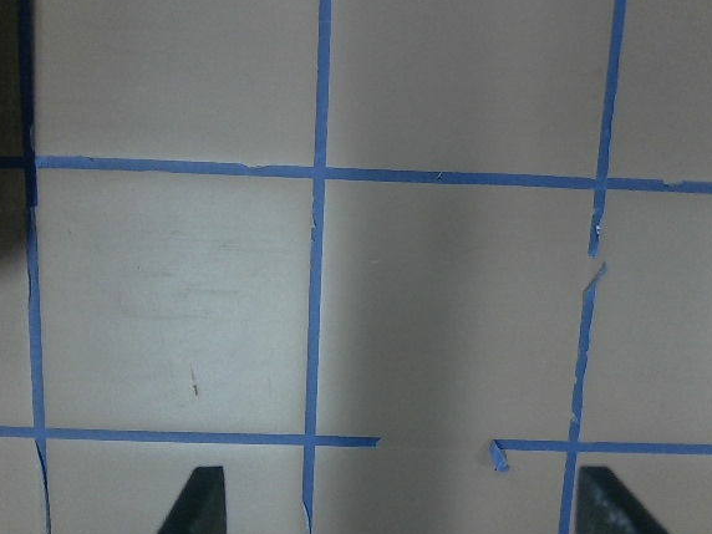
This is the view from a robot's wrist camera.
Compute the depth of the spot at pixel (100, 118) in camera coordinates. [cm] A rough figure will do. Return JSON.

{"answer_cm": 47}

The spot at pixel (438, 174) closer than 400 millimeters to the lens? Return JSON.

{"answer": false}

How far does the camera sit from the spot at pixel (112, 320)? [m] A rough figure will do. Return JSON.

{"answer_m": 0.50}

